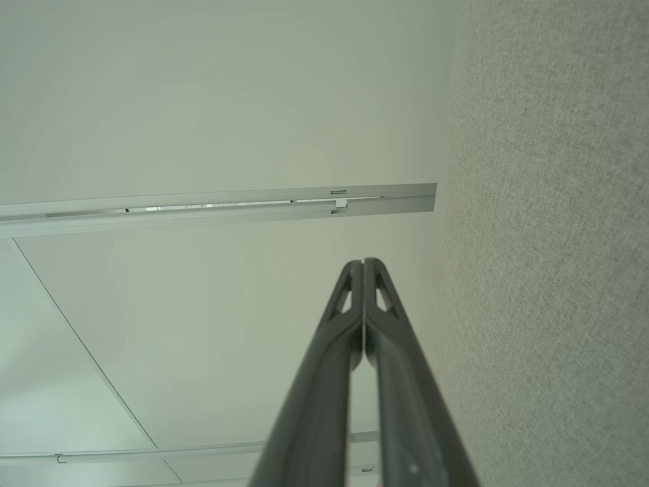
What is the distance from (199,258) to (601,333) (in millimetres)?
832

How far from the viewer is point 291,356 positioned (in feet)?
3.423

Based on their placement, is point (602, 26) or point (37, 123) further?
point (37, 123)

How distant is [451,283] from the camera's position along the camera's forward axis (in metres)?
0.340

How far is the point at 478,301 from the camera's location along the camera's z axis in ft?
0.908

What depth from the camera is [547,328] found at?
184mm

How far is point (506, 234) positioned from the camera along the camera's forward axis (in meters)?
0.224

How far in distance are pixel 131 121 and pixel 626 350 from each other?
2.636 feet

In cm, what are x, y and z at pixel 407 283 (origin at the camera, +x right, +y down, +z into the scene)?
(22.5, 10.8, 88.3)

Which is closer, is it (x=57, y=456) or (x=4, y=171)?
(x=4, y=171)

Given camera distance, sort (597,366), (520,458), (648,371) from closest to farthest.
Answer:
(648,371), (597,366), (520,458)

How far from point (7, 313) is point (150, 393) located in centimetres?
46.8

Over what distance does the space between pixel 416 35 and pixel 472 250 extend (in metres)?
0.484

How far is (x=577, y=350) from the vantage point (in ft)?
0.530

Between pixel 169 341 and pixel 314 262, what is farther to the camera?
pixel 169 341

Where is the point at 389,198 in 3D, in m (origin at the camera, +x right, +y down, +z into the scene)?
(0.149, -0.103, 0.756)

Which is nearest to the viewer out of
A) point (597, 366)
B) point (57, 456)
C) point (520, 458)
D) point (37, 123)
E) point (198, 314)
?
point (597, 366)

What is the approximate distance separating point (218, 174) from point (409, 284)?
0.548 meters

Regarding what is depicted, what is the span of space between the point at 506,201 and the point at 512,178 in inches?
0.69

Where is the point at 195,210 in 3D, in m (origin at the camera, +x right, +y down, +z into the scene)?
(-0.290, -0.075, 0.775)

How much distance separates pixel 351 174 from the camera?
72.5 cm

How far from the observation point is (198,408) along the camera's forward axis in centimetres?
118.1

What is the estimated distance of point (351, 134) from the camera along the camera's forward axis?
679 mm
